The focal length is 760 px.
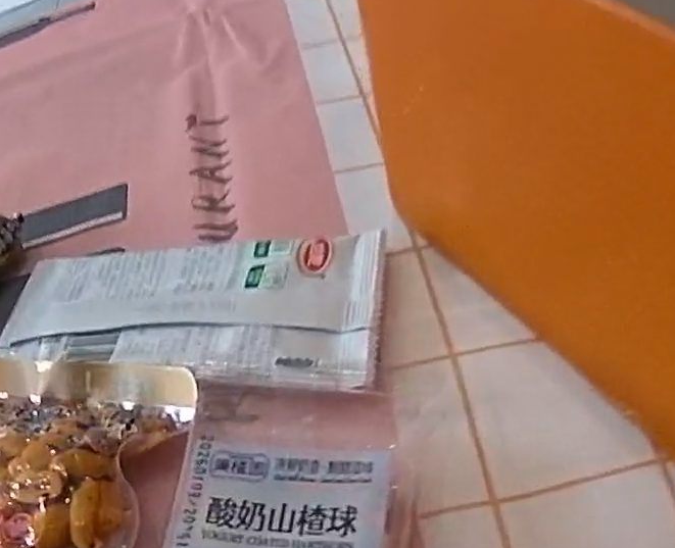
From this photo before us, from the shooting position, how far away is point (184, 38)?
0.39 meters

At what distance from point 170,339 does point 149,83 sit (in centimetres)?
18.1

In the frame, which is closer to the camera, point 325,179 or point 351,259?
point 351,259

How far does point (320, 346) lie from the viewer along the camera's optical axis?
228mm

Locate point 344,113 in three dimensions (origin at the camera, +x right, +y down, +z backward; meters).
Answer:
(0.004, -0.069, -0.323)

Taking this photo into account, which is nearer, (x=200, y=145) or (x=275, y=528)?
(x=275, y=528)

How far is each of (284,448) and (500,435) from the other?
61mm

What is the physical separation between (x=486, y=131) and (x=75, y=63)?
0.28 m

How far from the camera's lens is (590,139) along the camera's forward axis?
6.41 inches

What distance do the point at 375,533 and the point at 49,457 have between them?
9.5 centimetres

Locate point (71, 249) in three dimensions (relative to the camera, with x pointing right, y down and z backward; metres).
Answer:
(-0.105, -0.012, -0.294)

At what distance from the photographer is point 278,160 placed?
0.31 m

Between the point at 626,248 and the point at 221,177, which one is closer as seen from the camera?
the point at 626,248

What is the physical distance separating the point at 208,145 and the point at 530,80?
0.18m

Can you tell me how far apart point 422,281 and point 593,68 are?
0.12 metres

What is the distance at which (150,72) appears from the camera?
1.229ft

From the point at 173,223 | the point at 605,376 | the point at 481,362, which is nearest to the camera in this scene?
the point at 605,376

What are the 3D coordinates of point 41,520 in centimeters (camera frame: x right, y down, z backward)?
(-7.9, 6.4, -18.5)

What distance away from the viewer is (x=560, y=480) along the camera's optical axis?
19.7 cm

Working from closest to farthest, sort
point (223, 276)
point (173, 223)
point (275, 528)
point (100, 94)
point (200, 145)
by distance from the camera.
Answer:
point (275, 528), point (223, 276), point (173, 223), point (200, 145), point (100, 94)

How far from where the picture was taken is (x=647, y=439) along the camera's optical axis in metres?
0.20

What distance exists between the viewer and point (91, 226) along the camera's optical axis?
0.30m

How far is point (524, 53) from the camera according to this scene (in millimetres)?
165
